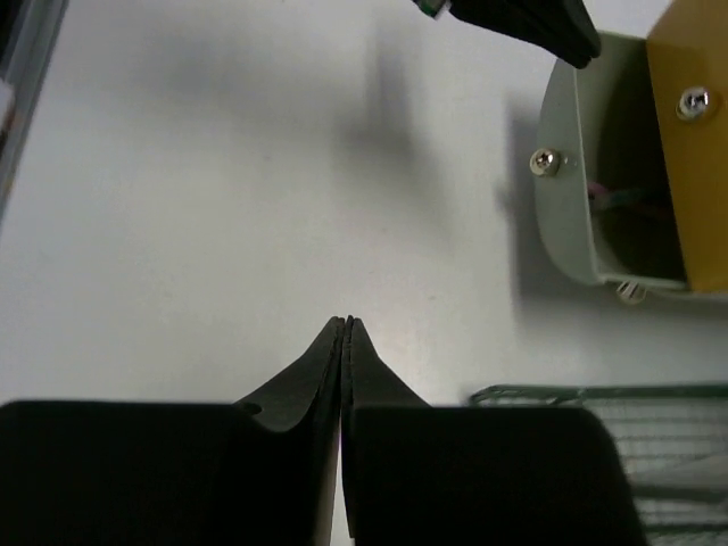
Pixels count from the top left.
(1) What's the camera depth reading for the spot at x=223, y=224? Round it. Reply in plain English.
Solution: The distance between the lens and the spot at x=223, y=224 is 37 cm.
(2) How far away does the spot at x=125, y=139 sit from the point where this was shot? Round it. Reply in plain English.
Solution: The depth of the spot at x=125, y=139 is 39 cm.
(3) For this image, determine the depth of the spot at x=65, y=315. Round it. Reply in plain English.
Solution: From the viewpoint of this photo, the spot at x=65, y=315 is 33 cm away.
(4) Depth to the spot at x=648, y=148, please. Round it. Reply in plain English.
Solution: The spot at x=648, y=148 is at a depth of 38 cm.
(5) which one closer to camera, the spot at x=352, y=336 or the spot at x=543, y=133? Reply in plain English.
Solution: Between the spot at x=352, y=336 and the spot at x=543, y=133, the one closer to the camera is the spot at x=352, y=336.
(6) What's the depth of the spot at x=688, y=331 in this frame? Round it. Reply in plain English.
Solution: From where the picture was taken, the spot at x=688, y=331 is about 37 cm away.
